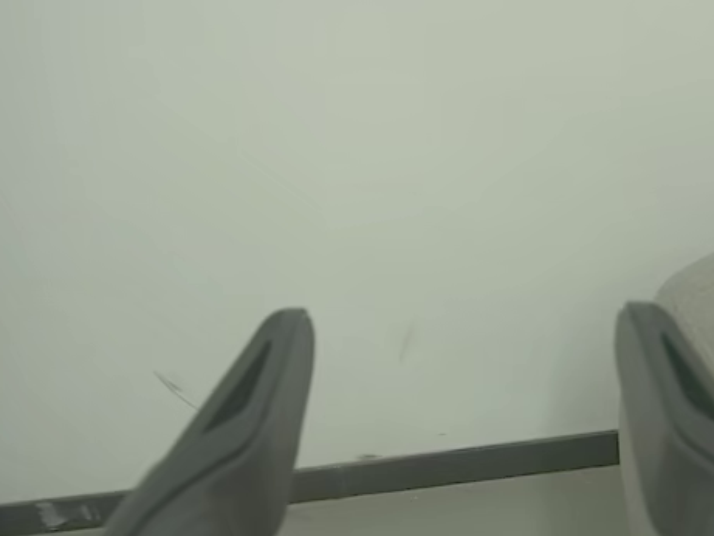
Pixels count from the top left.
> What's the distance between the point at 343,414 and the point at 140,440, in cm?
~25.5 cm
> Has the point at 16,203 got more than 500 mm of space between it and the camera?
Yes
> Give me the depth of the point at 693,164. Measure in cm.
~74.2 cm
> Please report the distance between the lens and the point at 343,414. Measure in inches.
~35.8 in
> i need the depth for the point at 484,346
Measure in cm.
~85.5 cm
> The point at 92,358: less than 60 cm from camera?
No
